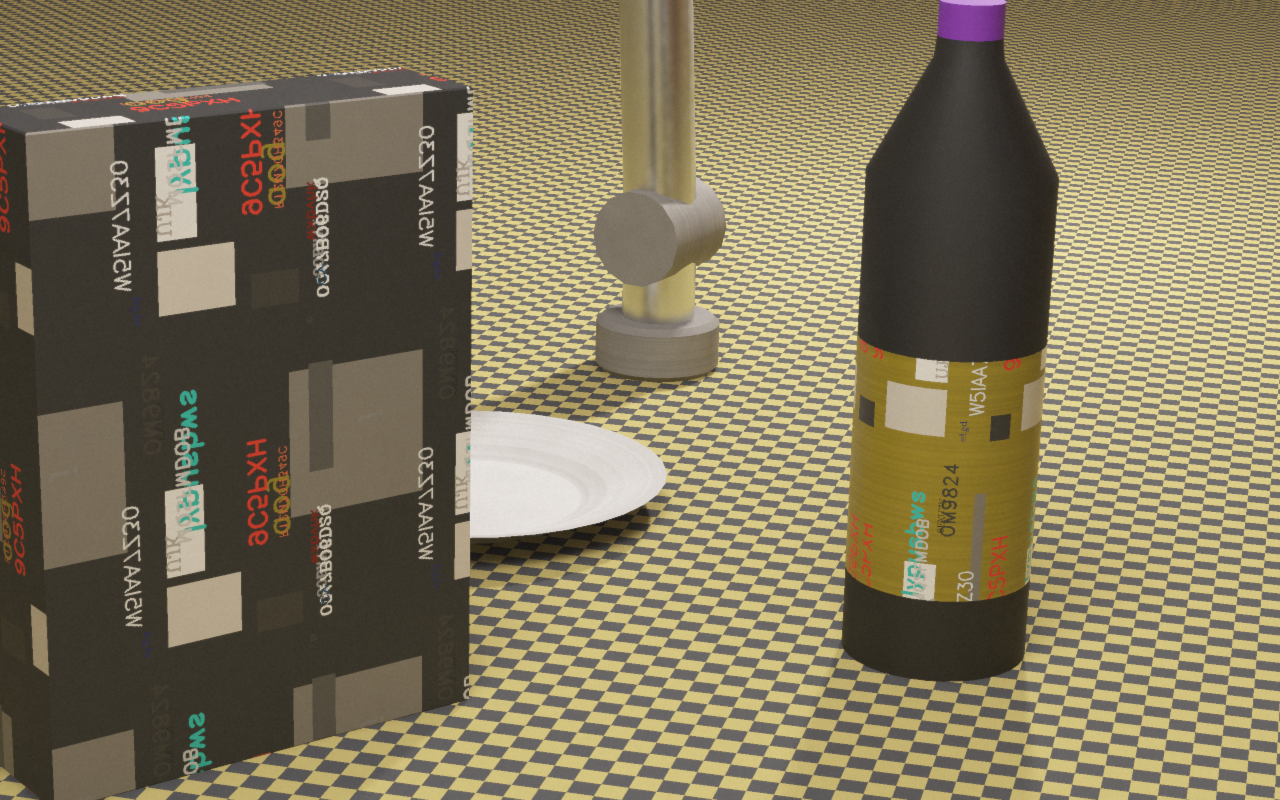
Prompt: Guess how far the bottle at 950,367 is from the lens. (Unit: m) Answer in a sentence.
Response: I'd say 1.18 meters.

Prompt: Which of the spot at pixel 1241,446 and the spot at pixel 1027,541 is the camera farther from? Answer in a sentence.
Response: The spot at pixel 1241,446 is further away.

Prompt: Estimate the distance between the camera and the spot at pixel 856,385. (Unit: m) Tell me briefly.
Response: Looks like 1.22 meters.

Prompt: Are the camera and the spot at pixel 997,476 less than 2 meters apart?
Response: yes

